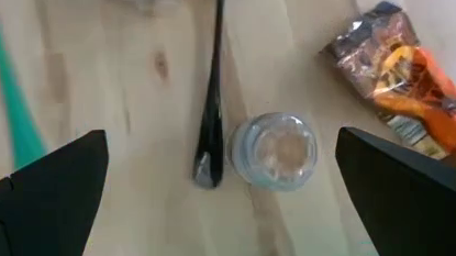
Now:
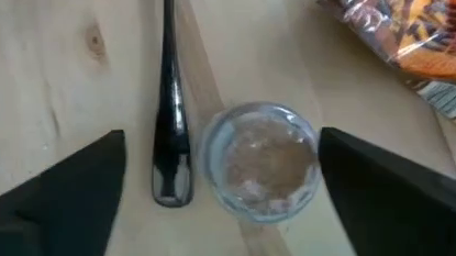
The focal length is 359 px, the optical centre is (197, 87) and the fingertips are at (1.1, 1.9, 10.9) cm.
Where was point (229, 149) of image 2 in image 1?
[259, 138]
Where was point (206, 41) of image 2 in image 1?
[239, 71]
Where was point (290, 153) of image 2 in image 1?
[298, 143]
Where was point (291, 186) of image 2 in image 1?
[298, 164]
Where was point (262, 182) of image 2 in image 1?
[280, 160]
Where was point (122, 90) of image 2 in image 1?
[177, 101]
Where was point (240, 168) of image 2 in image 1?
[266, 150]
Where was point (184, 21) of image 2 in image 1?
[224, 56]
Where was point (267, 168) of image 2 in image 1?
[283, 151]
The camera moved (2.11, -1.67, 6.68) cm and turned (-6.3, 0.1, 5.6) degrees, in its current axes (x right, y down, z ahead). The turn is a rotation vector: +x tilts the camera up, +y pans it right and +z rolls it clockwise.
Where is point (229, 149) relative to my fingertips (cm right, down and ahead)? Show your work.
In image 1: (259, 138)
Lens distortion: small
With the camera's turn undone = (259, 138) rotated by (6.3, -0.1, -5.6) degrees = (261, 92)
Disparity in y = 92 - 149 = -57 px
Pixels from centre = 92 - 87 = 5 px
Depth = (focal length * move down - pixels from centre * move ahead) / disparity = (359 * (-1.67) - 5 * 6.68) / (-57) = (-599.53 - 33.4) / (-57) = -632.93 / (-57) = 11.1 cm
Right of the camera = (x - centre x) * depth / focal length = (229 - 197) * 11.1 / 359 = 1.0 cm
Down from the camera = (y - centre y) * depth / focal length = (149 - 87) * 11.1 / 359 = 1.9 cm
From the fingertips = (right, down, depth) - fingertips = (1.0, 1.9, 11.1) - (1.1, 1.9, 10.9) = (-0.1, 0.0, 0.2) cm
Between the fingers? yes
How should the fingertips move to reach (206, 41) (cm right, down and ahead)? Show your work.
In image 1: (239, 71)
Lens distortion: small
With the camera's turn undone = (239, 71) rotated by (6.3, -0.1, -5.6) degrees = (235, 27)
Disparity in x = 235 - 206 = 29 px
Pixels from centre = 235 - 197 = 38 px
Depth = (focal length * move right - pixels from centre * move ahead) / disparity = (359 * 2.11 - 38 * 6.68) / 29 = (757.49 - 253.84) / 29 = 503.65 / 29 = 17.4 cm
Right of the camera = (x - centre x) * depth / focal length = (206 - 197) * 17.4 / 359 = 0.4 cm
Down from the camera = (y - centre y) * depth / focal length = (41 - 87) * 17.4 / 359 = -2.2 cm
From the fingertips = (right, down, depth) - fingertips = (0.4, -2.2, 17.4) - (1.1, 1.9, 10.9) = (-0.7, -4.1, 6.5) cm
Between the fingers? no
